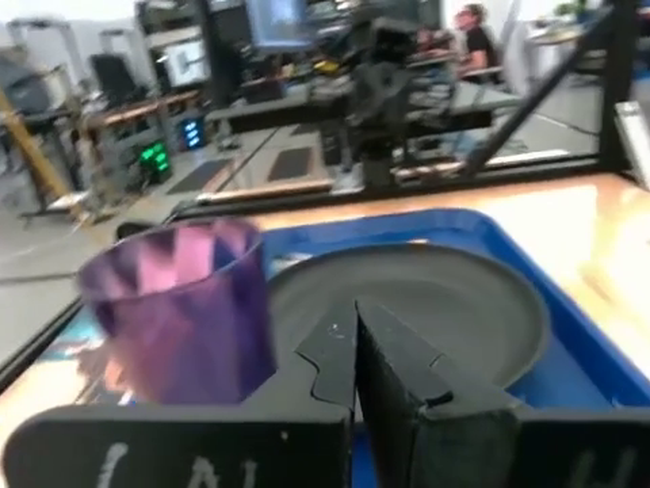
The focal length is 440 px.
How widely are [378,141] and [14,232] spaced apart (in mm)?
4889

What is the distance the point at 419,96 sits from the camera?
557mm

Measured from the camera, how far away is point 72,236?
392.5cm

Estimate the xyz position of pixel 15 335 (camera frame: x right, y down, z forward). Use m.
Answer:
(-1.722, 0.509, 2.362)

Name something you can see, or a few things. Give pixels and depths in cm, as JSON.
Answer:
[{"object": "cup", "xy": [180, 326], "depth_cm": 18.9}]

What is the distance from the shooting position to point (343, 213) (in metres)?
0.72

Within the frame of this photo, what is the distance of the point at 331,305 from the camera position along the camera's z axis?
1.432ft

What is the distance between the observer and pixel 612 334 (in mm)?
355

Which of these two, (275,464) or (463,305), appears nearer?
(275,464)

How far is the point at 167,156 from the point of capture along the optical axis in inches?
215.32

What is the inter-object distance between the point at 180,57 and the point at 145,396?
6.37 metres

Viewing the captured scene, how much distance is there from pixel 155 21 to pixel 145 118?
128.5cm

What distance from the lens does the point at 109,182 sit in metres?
5.02

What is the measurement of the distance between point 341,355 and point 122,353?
0.16 metres

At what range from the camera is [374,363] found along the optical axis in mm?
82

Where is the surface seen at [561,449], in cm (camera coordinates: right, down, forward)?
(1.9, 1.7, 3.6)

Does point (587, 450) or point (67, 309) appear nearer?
point (587, 450)

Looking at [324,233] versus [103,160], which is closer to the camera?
[324,233]
